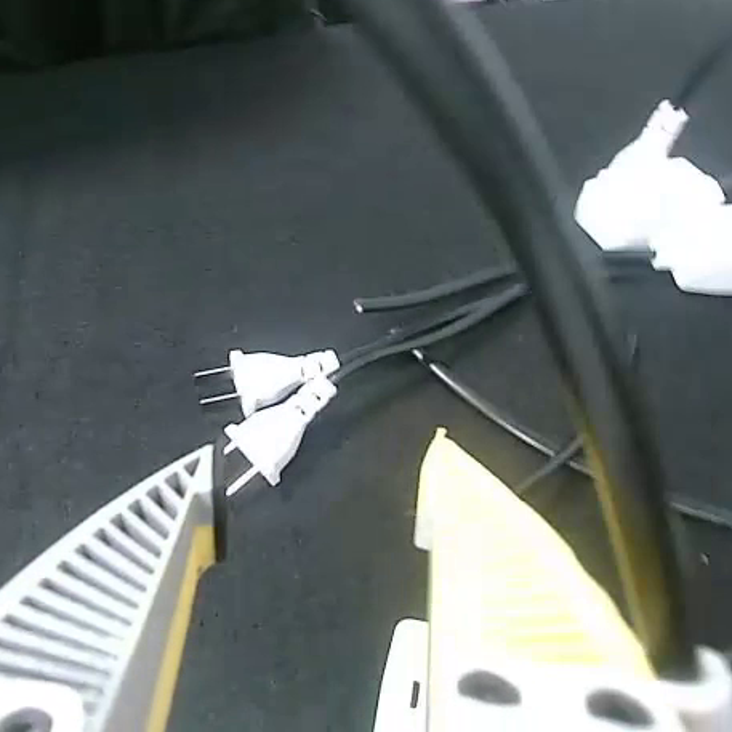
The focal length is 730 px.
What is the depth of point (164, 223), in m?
0.323
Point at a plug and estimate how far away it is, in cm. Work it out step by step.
Pixel: (263, 378)
Edges: (256, 353), (279, 399)
Size in the image = sqrt((279 - 256)^2 + (399 - 353)^2) = 51 px
True size: about 1.9 cm
Distance = focal length * true size / size in the image = 730 * 1.9 / 51 = 27.2 cm
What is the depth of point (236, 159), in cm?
34.9
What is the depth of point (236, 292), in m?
0.296
